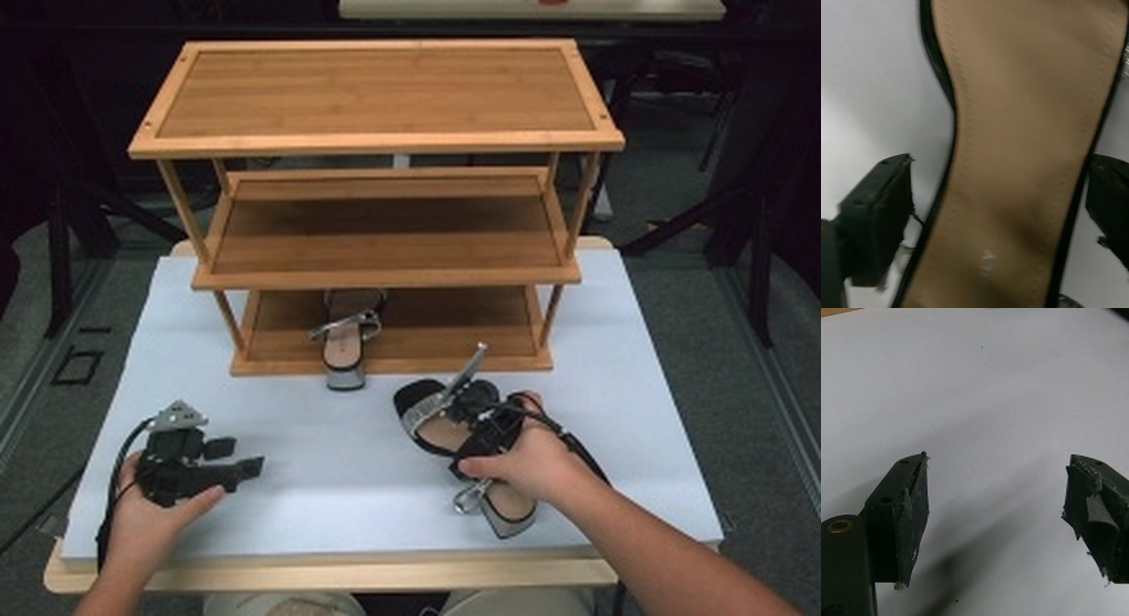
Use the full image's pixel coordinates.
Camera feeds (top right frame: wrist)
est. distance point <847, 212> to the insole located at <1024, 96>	7.0 cm
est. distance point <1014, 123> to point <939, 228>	4.7 cm
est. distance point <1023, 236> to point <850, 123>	9.0 cm
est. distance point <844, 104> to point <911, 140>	3.4 cm
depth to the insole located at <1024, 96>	10.3 cm
